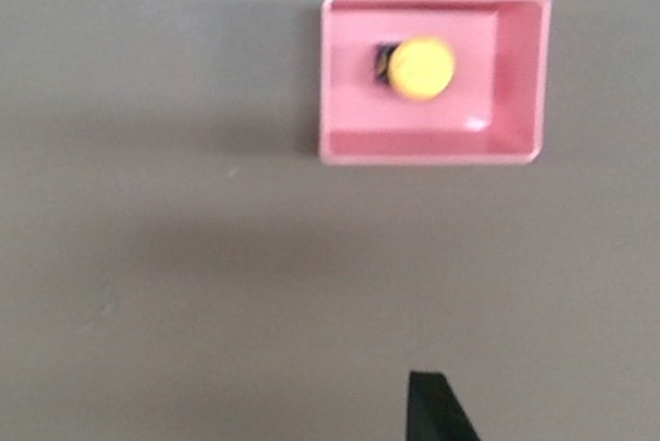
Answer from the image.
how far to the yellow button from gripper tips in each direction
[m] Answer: 0.118 metres right / 0.066 metres up / 0.285 metres forward
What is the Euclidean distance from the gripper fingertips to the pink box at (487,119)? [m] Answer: approx. 0.416 metres
